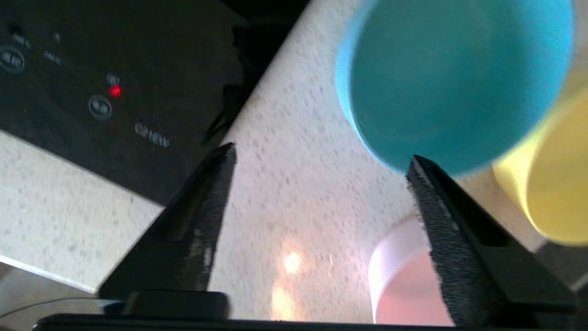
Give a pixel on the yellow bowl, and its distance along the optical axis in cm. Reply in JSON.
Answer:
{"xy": [551, 184], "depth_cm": 22.9}

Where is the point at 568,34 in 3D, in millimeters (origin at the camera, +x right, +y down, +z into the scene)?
(134, -67, 147)

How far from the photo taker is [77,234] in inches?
8.14

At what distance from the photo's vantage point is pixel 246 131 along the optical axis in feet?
0.651

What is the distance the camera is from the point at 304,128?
0.665 feet

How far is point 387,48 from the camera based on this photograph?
0.181 meters

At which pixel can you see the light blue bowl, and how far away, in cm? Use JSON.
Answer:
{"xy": [455, 78], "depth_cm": 18.8}

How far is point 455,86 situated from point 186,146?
0.175 metres

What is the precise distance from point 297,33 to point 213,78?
0.057 meters

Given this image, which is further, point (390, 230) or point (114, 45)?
point (390, 230)

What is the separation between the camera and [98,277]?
0.221 meters

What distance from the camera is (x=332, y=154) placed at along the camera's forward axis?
21.4cm

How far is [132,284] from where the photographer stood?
0.064 m

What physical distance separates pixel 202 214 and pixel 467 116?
0.176 meters

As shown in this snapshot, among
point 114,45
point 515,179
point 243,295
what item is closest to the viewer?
point 114,45

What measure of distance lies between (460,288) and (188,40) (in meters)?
0.172

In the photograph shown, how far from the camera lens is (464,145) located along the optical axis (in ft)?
0.590

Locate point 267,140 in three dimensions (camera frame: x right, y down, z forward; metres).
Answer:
(-0.019, -0.020, 0.203)

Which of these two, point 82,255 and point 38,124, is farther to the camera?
point 82,255
